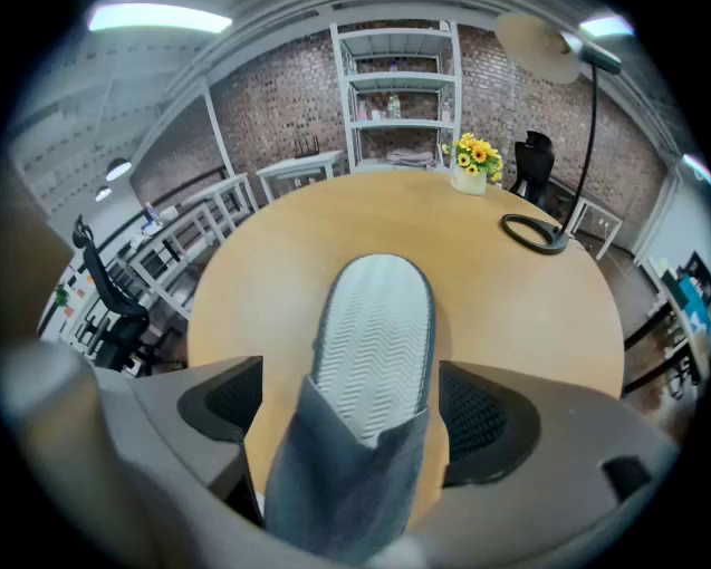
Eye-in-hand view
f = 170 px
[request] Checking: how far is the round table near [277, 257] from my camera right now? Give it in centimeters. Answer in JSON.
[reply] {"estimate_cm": 29.5}
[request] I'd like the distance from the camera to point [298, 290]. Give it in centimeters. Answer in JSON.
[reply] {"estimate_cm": 23.2}
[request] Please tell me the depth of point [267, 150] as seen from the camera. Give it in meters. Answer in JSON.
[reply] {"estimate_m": 1.981}
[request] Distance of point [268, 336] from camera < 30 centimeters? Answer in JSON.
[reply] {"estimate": true}
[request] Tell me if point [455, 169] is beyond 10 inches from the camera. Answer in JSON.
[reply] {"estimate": true}
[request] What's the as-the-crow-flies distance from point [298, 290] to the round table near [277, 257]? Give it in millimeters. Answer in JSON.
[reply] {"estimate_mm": 108}
